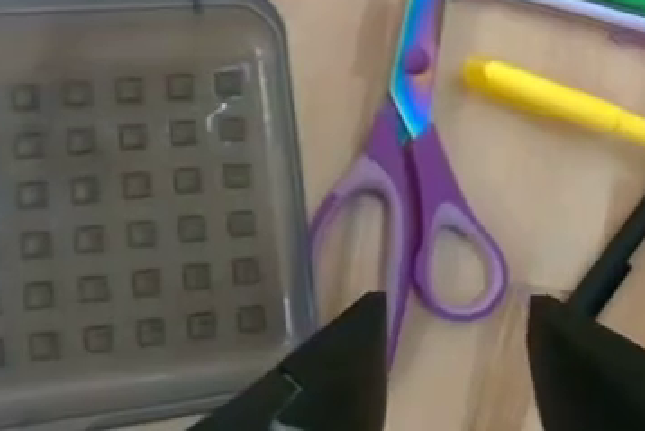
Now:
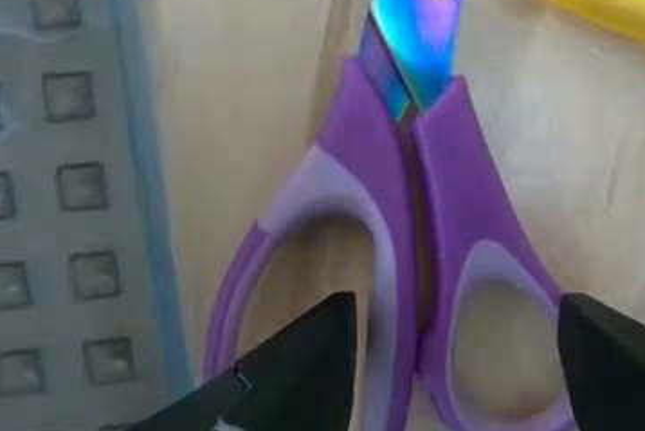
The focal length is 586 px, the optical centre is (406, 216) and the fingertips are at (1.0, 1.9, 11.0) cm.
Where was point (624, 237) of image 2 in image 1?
[519, 205]
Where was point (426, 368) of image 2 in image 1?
[416, 273]
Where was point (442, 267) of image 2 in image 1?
[424, 216]
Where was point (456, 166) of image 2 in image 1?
[432, 166]
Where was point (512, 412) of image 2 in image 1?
[463, 293]
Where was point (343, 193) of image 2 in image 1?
[375, 178]
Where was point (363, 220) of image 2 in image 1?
[384, 192]
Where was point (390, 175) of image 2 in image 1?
[399, 170]
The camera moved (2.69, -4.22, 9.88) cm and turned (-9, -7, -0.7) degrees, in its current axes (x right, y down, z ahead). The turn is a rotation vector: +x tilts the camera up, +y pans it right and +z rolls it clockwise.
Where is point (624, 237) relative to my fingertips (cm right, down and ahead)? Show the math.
In image 1: (519, 205)
Lens distortion: small
With the camera's turn undone = (519, 205) rotated by (9, 7, 0.7) degrees = (599, 112)
Disparity in y = 112 - 237 = -125 px
Pixels from centre = 112 - 216 = -104 px
Depth = (focal length * move down - pixels from centre * move ahead) / disparity = (586 * (-4.22) - (-104) * 9.88) / (-125) = (-2472.92 - (-1027.52)) / (-125) = -1445.4 / (-125) = 11.6 cm
Right of the camera = (x - centre x) * depth / focal length = (624 - 406) * 11.6 / 586 = 4.3 cm
Down from the camera = (y - centre y) * depth / focal length = (237 - 216) * 11.6 / 586 = 0.4 cm
Offset = (right, down, depth) - fingertips = (4.3, 0.4, 11.6) - (1.0, 1.9, 11.0) = (3.3, -1.5, 0.6) cm
Would closing now pinch that exact spot? maybe
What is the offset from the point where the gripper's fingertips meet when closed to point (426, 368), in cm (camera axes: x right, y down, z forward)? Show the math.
In image 1: (416, 273)
Lens distortion: small
With the camera's turn undone = (416, 273) rotated by (9, 7, 0.7) degrees = (488, 181)
Disparity in y = 181 - 368 = -187 px
Pixels from centre = 181 - 216 = -35 px
Depth = (focal length * move down - pixels from centre * move ahead) / disparity = (586 * (-4.22) - (-35) * 9.88) / (-187) = (-2472.92 - (-345.8)) / (-187) = -2127.12 / (-187) = 11.4 cm
Right of the camera = (x - centre x) * depth / focal length = (426 - 406) * 11.4 / 586 = 0.4 cm
Down from the camera = (y - centre y) * depth / focal length = (368 - 216) * 11.4 / 586 = 3.0 cm
Offset = (right, down, depth) - fingertips = (0.4, 3.0, 11.4) - (1.0, 1.9, 11.0) = (-0.6, 1.1, 0.4) cm
Would closing now pinch that exact spot? maybe
